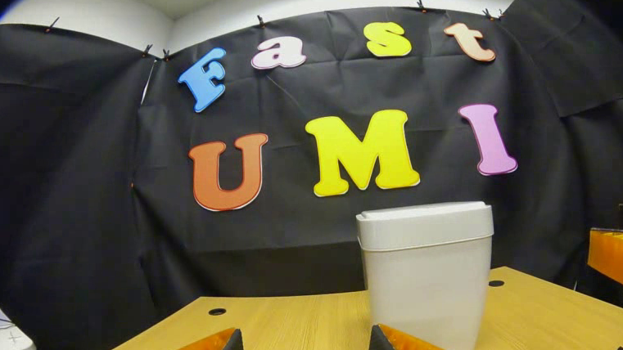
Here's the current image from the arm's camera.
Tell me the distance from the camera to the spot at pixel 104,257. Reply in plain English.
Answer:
The spot at pixel 104,257 has a depth from the camera of 62.8 cm.
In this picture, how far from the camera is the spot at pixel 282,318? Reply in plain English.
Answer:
The spot at pixel 282,318 sits 52.7 cm from the camera.
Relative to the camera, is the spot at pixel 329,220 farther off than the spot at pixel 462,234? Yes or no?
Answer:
Yes.
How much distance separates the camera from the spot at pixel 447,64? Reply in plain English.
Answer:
From the viewpoint of this photo, the spot at pixel 447,64 is 83.4 cm away.
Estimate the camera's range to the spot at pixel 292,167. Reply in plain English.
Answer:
The spot at pixel 292,167 lies at roughly 83.2 cm from the camera.
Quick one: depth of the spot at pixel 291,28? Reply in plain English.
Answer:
The camera sees the spot at pixel 291,28 at a depth of 96.8 cm.
